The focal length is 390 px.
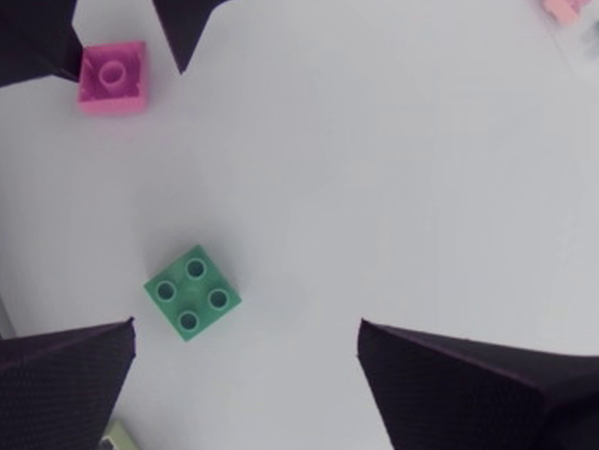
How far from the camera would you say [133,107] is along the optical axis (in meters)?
0.170

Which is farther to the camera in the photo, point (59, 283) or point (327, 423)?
point (327, 423)

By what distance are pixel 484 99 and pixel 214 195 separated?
179mm

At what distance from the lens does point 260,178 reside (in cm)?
19.0

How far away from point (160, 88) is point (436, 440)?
189mm

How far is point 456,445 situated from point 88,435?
0.256 ft

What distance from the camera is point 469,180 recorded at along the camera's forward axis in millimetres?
216

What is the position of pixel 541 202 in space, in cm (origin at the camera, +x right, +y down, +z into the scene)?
(16.5, -1.5, 22.9)

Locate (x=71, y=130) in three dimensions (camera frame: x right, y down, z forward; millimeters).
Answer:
(-115, -49, 171)

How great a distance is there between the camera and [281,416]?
0.184 metres

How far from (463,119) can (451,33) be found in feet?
0.202

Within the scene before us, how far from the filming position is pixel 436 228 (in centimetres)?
20.9

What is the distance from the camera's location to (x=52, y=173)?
16.8cm

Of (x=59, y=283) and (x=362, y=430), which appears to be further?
(x=362, y=430)

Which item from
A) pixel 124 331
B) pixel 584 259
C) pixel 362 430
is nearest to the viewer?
pixel 124 331

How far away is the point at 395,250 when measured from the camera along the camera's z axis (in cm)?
20.2

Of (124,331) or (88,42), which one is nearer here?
(124,331)

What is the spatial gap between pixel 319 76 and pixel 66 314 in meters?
0.180

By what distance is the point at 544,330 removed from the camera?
8.82 inches

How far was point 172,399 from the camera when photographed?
17.3 cm

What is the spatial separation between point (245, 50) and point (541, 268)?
227 mm

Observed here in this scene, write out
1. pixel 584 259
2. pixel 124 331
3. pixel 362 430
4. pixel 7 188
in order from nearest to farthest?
1. pixel 124 331
2. pixel 7 188
3. pixel 362 430
4. pixel 584 259

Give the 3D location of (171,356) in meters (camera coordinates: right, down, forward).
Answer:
(-0.061, 0.064, 0.175)
